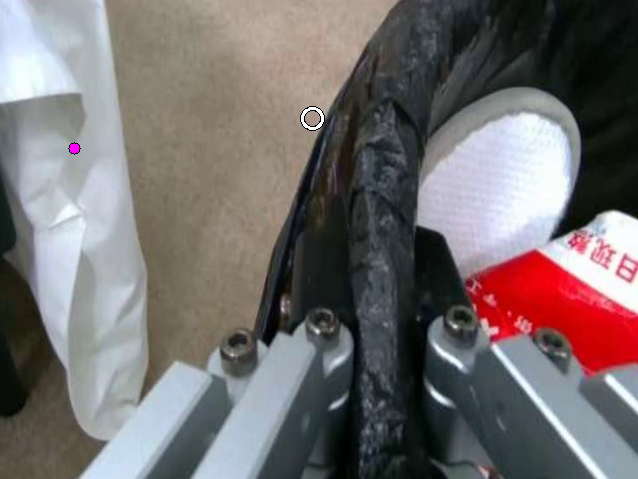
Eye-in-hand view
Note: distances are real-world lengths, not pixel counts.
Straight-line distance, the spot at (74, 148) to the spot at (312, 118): 53.8 cm.
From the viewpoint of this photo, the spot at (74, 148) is 30.0 cm away.
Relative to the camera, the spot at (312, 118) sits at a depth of 79.8 cm.
